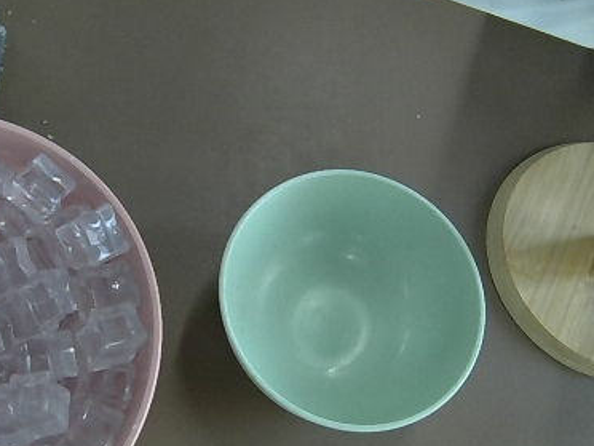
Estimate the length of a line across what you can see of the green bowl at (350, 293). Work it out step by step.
Real size ≈ 13.3 cm
Edge pixels: (221, 300), (483, 300)
Apparent size = 483 − 221 = 262 px
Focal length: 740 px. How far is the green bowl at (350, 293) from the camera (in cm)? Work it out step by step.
Distance = focal length × real size / apparent size = 740 × 13.3 / 262 = 37.6 cm
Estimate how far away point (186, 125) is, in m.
0.443
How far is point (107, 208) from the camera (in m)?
0.318
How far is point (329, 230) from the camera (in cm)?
40.1
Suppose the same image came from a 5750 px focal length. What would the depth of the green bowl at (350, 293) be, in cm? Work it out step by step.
Distance = focal length × real size / apparent size = 5750 × 13.3 / 262 = 291.9 cm
